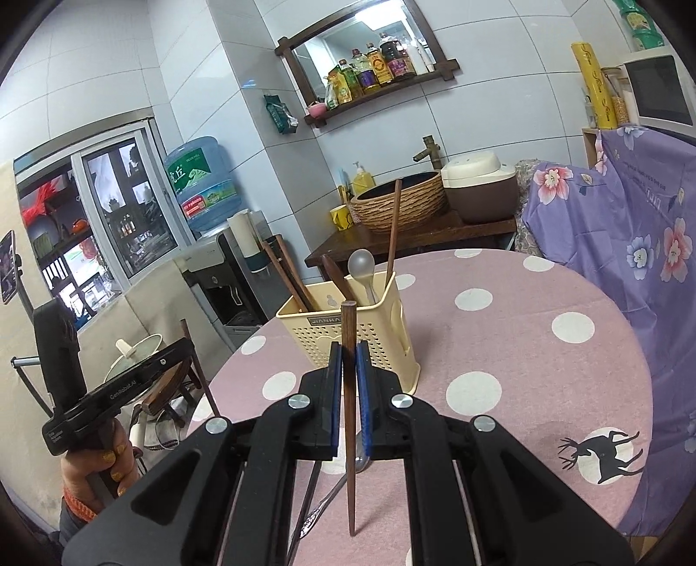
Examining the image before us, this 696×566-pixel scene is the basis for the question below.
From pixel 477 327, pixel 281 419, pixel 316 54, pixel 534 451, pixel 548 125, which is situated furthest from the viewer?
pixel 316 54

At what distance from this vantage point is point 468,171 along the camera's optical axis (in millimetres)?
636

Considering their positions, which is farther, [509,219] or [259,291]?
[259,291]

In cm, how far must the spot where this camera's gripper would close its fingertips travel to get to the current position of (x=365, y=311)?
13.4

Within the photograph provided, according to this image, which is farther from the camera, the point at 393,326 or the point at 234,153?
the point at 234,153

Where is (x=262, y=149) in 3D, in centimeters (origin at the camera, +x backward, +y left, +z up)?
(-93.8, 34.1, 52.7)

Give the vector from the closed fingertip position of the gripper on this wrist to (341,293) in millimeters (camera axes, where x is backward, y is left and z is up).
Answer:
(-206, 10, 22)

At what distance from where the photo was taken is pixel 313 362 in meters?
0.35

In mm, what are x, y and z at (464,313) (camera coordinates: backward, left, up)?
(-422, -197, -55)

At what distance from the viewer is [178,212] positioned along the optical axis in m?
1.10

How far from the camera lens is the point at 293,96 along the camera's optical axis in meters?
1.10

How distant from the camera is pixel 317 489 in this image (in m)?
0.24

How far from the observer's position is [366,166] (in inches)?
48.23

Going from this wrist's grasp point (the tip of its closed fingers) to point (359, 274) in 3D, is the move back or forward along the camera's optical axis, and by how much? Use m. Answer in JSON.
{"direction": "forward", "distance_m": 0.195}

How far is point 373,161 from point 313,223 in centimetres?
42.4

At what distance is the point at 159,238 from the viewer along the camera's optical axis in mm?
1048

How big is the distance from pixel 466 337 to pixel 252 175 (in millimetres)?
1028

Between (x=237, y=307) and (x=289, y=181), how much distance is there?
0.59 m

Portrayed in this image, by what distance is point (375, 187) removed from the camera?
113.3 cm

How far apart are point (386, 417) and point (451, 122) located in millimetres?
1225

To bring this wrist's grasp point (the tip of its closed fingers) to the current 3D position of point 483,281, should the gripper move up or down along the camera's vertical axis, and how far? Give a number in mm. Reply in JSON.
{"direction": "up", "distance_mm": 35}

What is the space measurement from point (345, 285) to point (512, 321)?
0.26m

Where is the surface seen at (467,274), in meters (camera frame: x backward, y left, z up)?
(-0.520, -0.249, 0.013)

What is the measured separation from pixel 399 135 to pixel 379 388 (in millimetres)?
1235

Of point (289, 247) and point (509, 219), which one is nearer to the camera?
point (509, 219)

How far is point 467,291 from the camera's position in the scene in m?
0.47

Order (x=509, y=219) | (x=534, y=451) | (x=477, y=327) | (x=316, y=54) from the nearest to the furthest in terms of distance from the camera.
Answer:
(x=534, y=451), (x=477, y=327), (x=509, y=219), (x=316, y=54)
